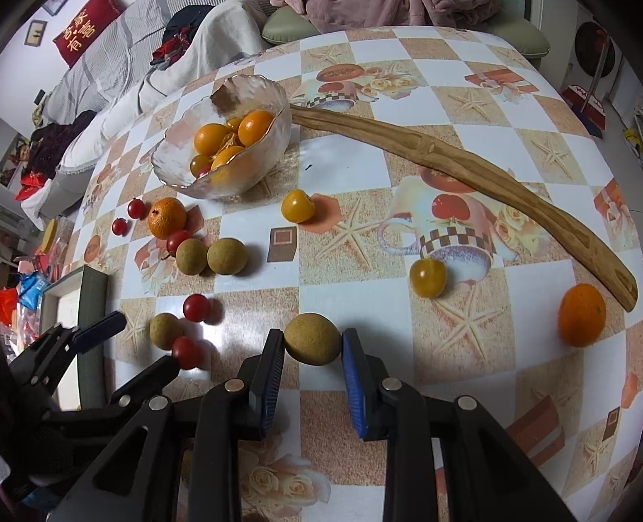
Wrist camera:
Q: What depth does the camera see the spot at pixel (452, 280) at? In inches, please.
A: About 5.4 in.
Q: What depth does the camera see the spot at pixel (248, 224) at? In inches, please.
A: About 7.2 in.
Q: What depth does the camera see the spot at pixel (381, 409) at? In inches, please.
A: About 2.6 in.
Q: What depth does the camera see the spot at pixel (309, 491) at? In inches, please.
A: About 4.3 in.
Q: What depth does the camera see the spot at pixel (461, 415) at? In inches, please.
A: About 2.2 in.
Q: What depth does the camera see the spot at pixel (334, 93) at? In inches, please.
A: About 8.5 in.
